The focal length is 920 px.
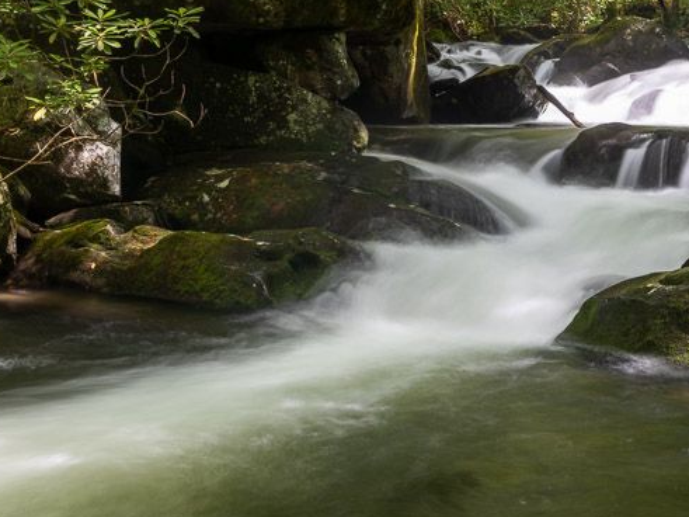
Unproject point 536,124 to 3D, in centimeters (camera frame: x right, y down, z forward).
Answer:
(335, -233, 1587)

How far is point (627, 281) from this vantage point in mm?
7221

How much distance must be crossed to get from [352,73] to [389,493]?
934 cm

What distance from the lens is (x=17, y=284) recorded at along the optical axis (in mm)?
9485

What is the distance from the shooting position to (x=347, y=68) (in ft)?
42.3

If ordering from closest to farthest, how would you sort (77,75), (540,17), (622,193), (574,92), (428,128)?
1. (77,75)
2. (622,193)
3. (428,128)
4. (574,92)
5. (540,17)

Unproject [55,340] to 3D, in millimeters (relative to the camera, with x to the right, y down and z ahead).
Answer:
(-2350, 676, 7755)

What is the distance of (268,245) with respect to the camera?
9252 mm

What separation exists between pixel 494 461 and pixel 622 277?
4.17m

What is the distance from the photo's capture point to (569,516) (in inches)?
156

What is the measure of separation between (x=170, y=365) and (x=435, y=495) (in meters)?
3.30

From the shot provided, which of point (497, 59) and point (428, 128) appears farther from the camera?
point (497, 59)

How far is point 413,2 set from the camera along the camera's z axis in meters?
12.4

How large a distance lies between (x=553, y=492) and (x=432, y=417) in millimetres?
1441

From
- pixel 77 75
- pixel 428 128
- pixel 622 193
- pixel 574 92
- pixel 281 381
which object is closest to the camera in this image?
pixel 281 381

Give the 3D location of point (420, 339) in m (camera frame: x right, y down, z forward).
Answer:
(0.66, 0.70, 7.91)

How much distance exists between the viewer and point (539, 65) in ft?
66.7

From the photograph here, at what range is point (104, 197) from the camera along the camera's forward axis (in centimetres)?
1051

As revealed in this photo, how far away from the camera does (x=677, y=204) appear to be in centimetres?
997

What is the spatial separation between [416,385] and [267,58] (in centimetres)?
736

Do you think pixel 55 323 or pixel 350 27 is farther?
pixel 350 27

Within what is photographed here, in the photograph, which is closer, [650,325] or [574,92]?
[650,325]

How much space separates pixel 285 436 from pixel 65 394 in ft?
6.12
